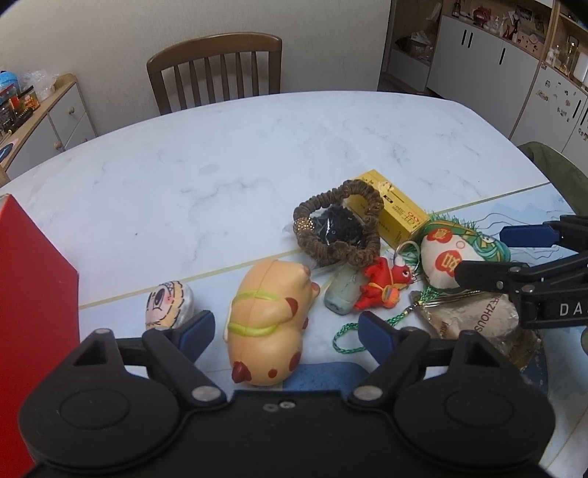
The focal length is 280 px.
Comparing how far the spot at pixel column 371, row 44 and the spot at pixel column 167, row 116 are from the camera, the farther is the spot at pixel column 371, row 44.
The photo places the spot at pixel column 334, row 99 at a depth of 0.387 m.
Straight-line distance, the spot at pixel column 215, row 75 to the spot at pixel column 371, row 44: 0.690 m.
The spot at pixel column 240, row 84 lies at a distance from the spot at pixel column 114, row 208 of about 0.798 m.
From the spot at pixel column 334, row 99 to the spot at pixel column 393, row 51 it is 2.703 m.
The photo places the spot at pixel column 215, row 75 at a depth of 0.789 m.
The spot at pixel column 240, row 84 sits 0.831 m from the camera.
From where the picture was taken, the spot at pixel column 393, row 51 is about 2.119 m away.
